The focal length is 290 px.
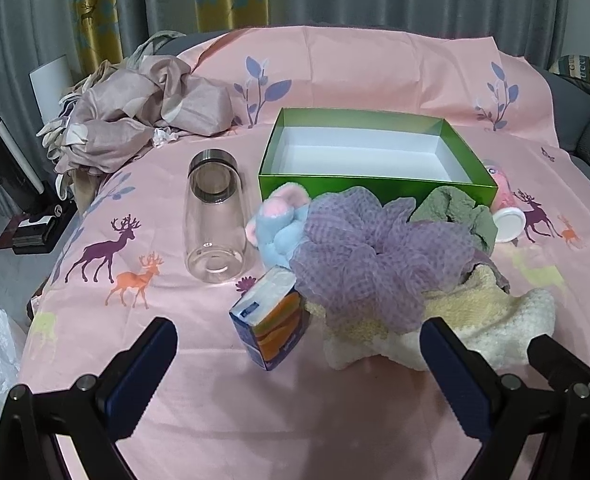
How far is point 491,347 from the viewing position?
13.9 cm

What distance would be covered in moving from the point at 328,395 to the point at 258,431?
0.198ft

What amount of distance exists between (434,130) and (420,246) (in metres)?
0.36

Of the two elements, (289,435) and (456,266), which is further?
(289,435)

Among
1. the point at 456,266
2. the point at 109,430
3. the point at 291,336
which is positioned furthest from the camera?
the point at 291,336

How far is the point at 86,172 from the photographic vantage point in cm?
47.4

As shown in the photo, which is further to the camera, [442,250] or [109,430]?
[442,250]

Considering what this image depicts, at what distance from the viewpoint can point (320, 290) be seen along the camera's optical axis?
6.39 inches

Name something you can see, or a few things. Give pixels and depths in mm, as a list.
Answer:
- pink cloth [348, 424]: 180 mm
- blue plush [277, 223]: 246 mm

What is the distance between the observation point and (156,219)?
13.74 inches

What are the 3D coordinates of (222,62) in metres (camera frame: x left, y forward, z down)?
(0.154, 0.515, -0.371)

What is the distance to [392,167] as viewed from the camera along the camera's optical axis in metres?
0.42

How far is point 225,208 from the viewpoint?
0.36 metres

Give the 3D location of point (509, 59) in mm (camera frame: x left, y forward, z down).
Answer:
(-592, 522, -501)

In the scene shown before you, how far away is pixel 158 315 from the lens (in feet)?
0.83

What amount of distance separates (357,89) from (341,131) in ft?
0.62

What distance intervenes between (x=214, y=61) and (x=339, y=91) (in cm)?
27.6

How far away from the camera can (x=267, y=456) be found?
0.16m
